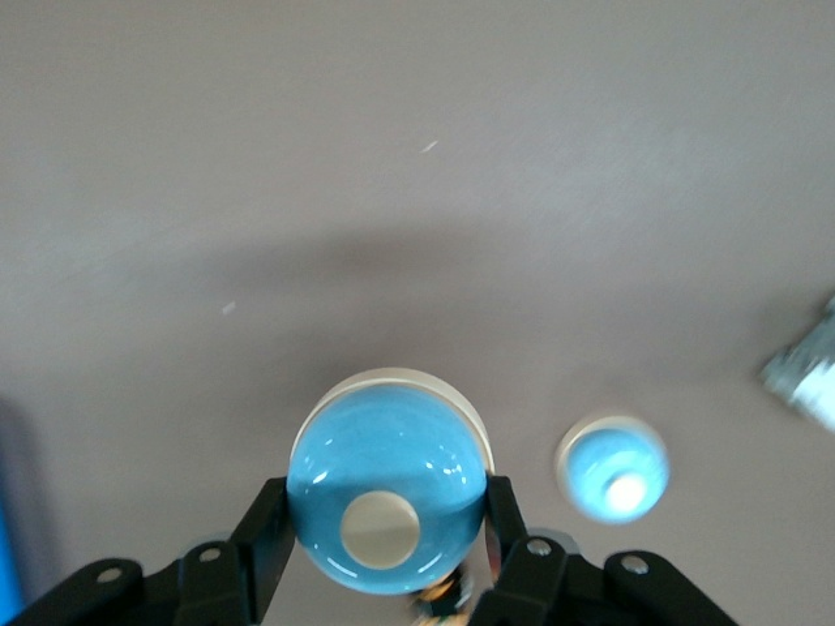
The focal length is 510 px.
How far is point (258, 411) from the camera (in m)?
0.347
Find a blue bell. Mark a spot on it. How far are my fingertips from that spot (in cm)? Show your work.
Where the fingertips would meet: pixel (387, 498), depth ≈ 16.4 cm
Blue bell: pixel (386, 500), depth ≈ 12.2 cm
Ahead = object depth − fingertip depth = 12.2 − 16.4 = -4.2 cm
Right of the fingertips ≈ 0.3 cm
Down from the fingertips ≈ -1.5 cm
Total distance = √(ahead² + right² + down²) = √((-4.2)² + 0.3² + (-1.5)²) = 4.5 cm
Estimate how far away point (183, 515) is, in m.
0.367
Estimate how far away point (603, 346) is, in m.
0.316
